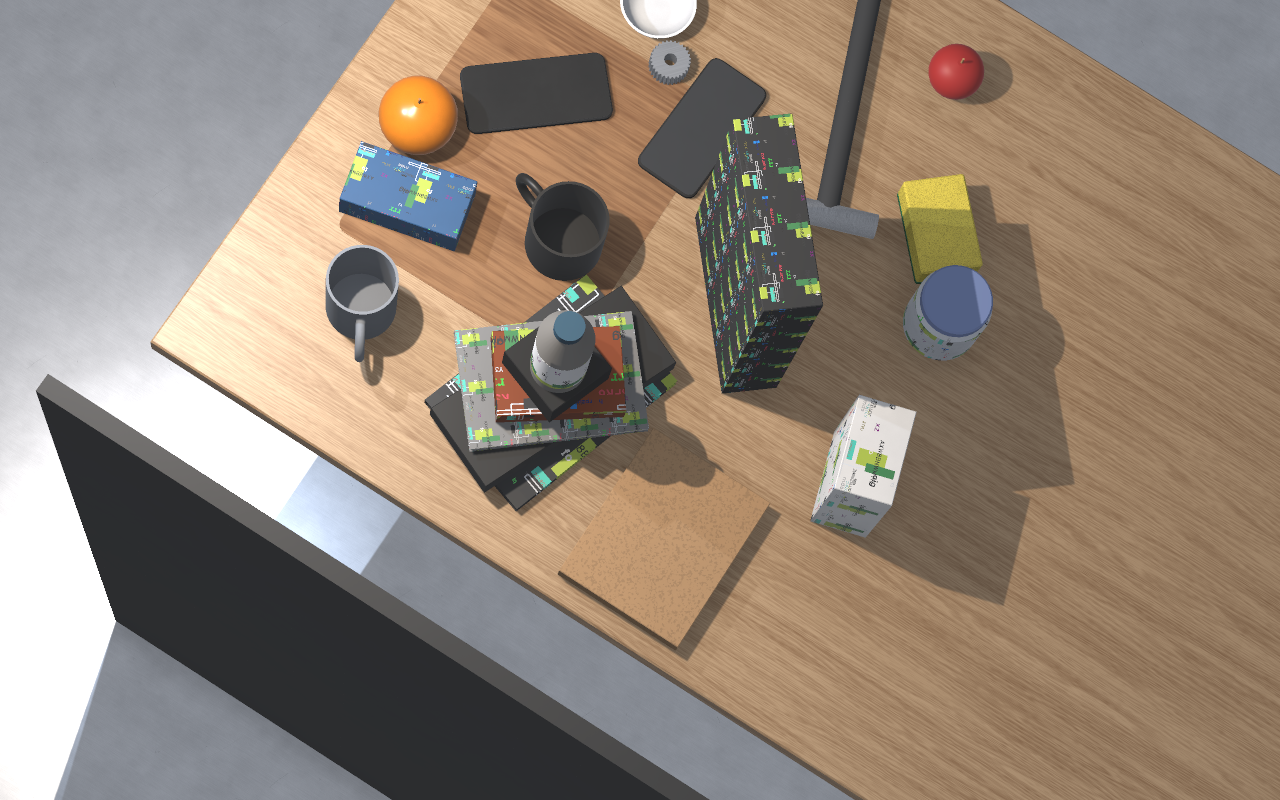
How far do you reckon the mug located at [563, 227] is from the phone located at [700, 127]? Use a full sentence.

The distance of the mug located at [563, 227] from the phone located at [700, 127] is about 0.6 ft.

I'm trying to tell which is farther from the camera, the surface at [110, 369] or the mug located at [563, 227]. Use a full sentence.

Out of the surface at [110, 369] and the mug located at [563, 227], the one further from the camera is the surface at [110, 369].

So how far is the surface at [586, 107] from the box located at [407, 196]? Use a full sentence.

The segment joining the surface at [586, 107] and the box located at [407, 196] has a length of 0.7 ft.

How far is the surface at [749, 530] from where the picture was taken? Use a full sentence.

The z-distance from the camera to the surface at [749, 530] is 10.2 ft.

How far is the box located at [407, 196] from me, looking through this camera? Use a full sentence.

The box located at [407, 196] appears at a camera distance of 10.3 ft.

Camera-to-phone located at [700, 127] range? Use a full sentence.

The phone located at [700, 127] lies at roughly 10.6 ft from the camera.

